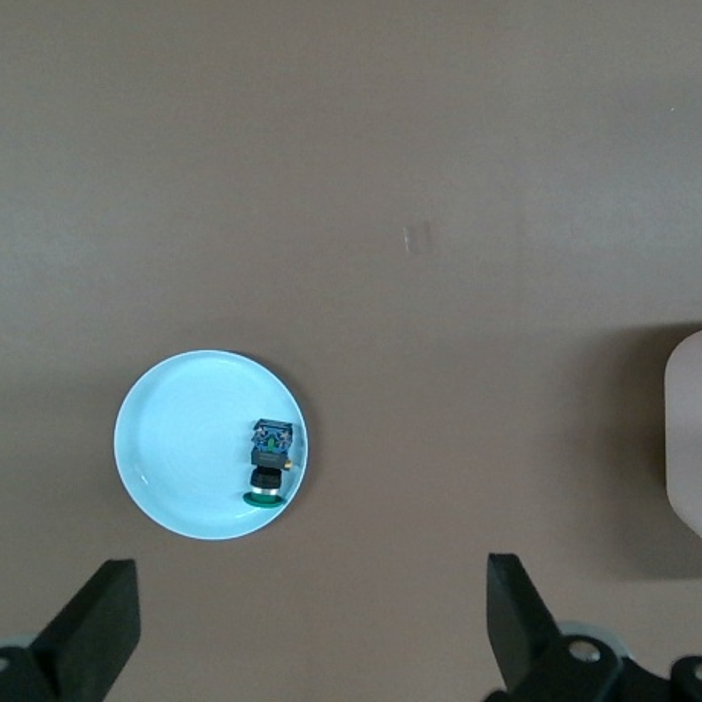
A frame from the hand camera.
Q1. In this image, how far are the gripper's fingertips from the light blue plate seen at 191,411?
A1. about 434mm

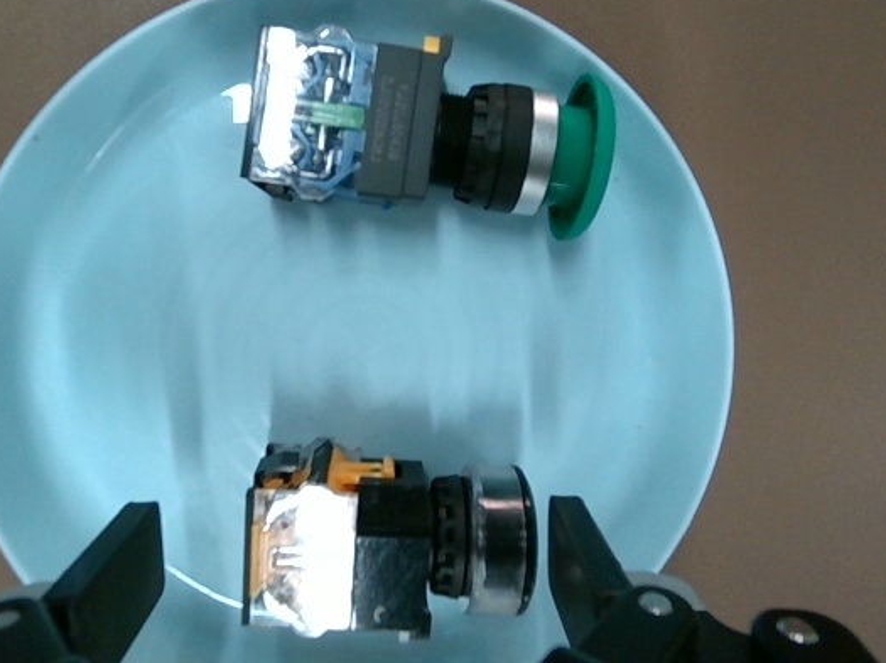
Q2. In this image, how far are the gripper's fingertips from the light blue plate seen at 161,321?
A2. about 69mm

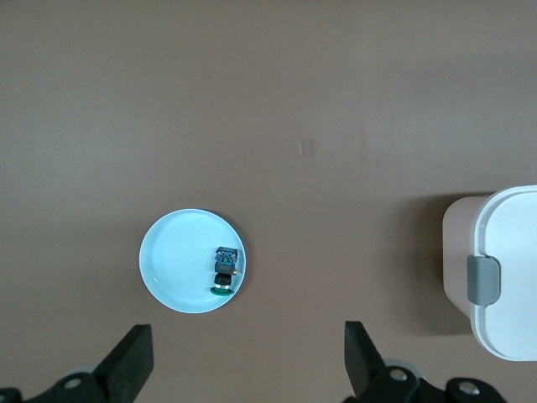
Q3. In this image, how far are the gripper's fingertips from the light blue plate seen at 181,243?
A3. about 434mm

